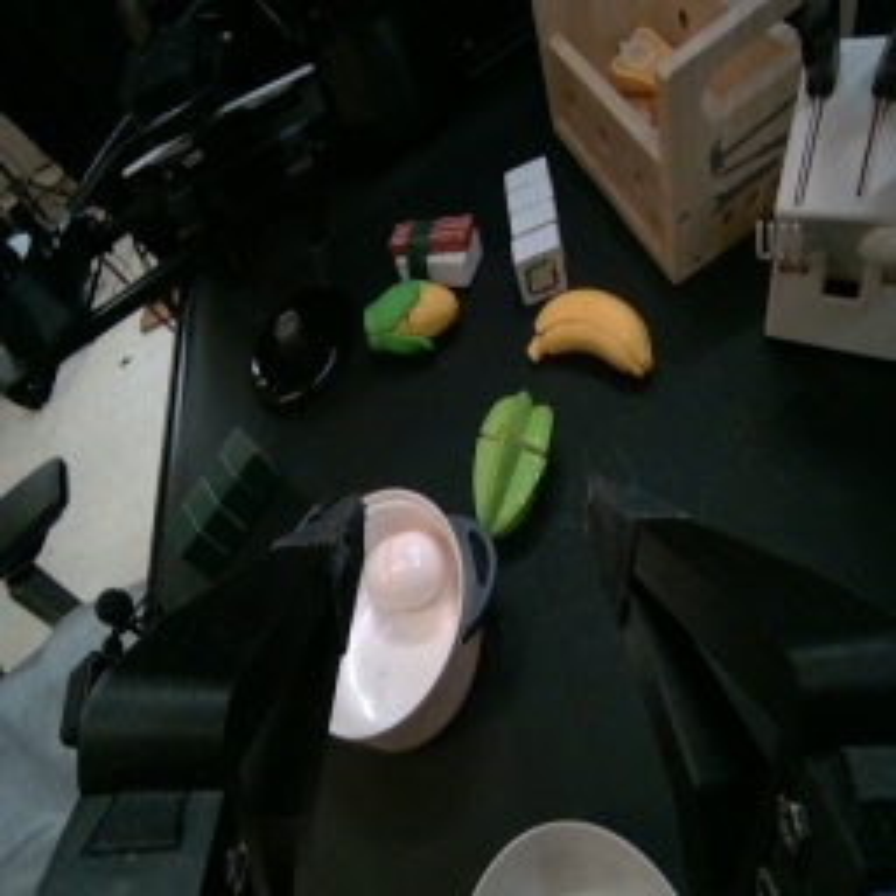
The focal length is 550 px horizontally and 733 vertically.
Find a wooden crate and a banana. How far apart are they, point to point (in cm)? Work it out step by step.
Wooden crate: pixel (698, 113), depth ~ 31.2 cm
Banana: pixel (586, 330), depth ~ 36.7 cm
Offset in the image plane ~ 9.9 cm
Depth offset = 36.7 - 31.2 = 5.5 cm
Straight-line distance = sqrt(offset in the image plane**2 + depth offset**2) = sqrt(9.9**2 + 5.5**2) = 11.3 cm
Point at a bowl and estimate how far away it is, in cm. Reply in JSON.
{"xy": [407, 631], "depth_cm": 34.1}
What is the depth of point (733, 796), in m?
0.100
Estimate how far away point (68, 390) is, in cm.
201.1
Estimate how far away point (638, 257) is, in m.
0.406
